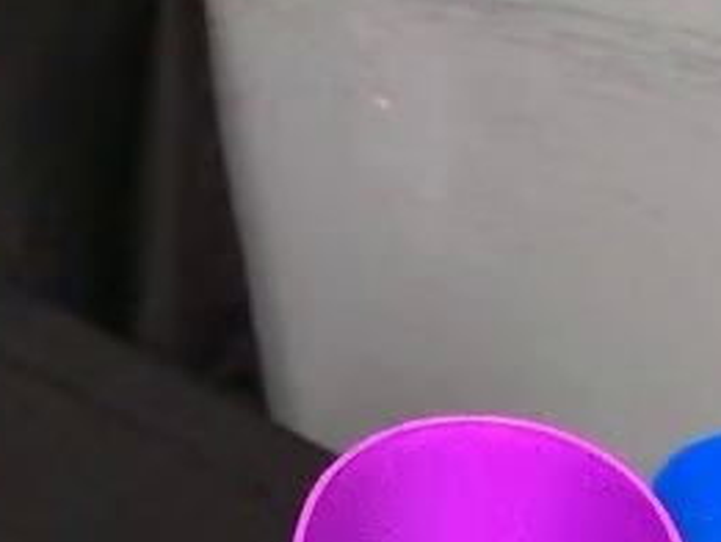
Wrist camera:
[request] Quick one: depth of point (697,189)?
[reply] Around 66.2 cm.
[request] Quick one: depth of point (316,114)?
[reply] Around 90.5 cm.
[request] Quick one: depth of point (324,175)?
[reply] Around 92.3 cm.
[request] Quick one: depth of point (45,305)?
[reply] Around 70.2 cm.
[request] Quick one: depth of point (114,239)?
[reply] Around 94.4 cm.
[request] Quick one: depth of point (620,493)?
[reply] Around 15.5 cm.
